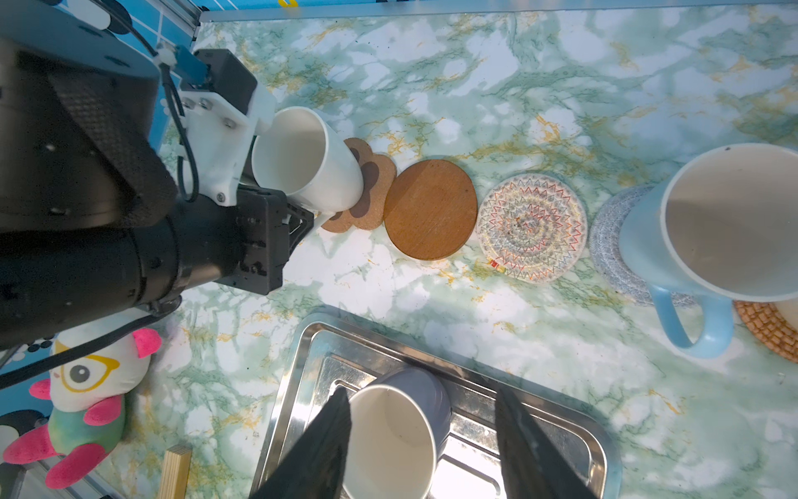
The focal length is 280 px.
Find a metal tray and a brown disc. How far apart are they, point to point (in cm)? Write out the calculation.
Metal tray: pixel (342, 356), depth: about 32.7 cm
Brown disc: pixel (430, 201), depth: about 31.8 cm
Gap across the image: about 19.7 cm
Depth gap = 32.7 - 31.8 = 0.9 cm
Straight-line distance = sqrt(gap across the image^2 + depth gap^2) = sqrt(19.7^2 + 0.9^2) = 19.7 cm
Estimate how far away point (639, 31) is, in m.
0.293
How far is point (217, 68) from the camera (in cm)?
17.4
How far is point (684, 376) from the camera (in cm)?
23.9
